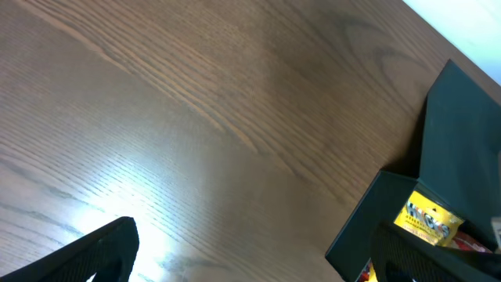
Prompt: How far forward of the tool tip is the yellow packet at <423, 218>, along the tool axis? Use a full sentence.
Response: Along where the gripper points, the separation between its tips and the yellow packet at <423, 218> is 8.4 in.

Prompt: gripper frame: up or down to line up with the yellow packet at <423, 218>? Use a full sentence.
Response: In the gripper's own frame, pointing straight at the yellow packet at <423, 218> requires the gripper to move down.

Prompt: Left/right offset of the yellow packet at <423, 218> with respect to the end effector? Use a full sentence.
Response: For the fingers to line up with the yellow packet at <423, 218>, the hand should shift 10.0 in right.

